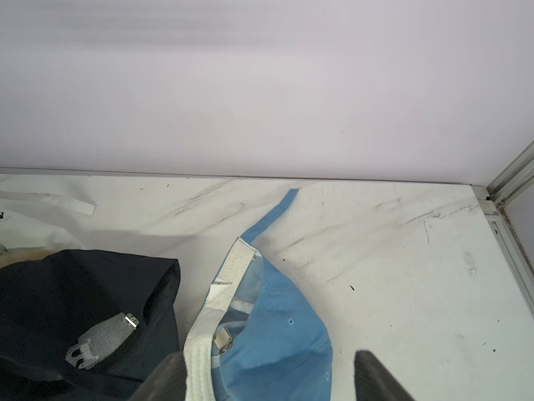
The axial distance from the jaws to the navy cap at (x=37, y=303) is 15.0 cm.
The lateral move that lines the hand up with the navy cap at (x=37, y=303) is 25.0 cm to the left.
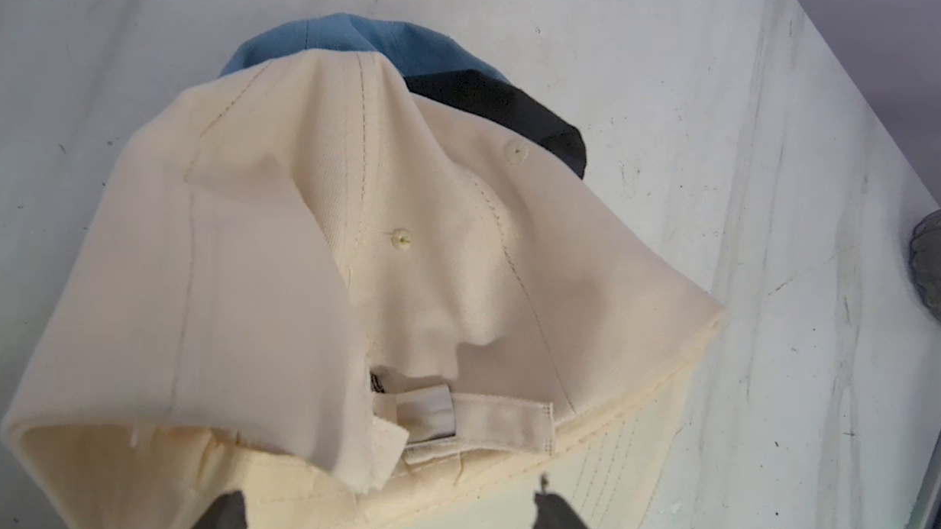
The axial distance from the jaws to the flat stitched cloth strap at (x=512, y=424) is 7.2 cm.
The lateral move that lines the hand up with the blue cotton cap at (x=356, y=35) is 2.0 cm to the left.
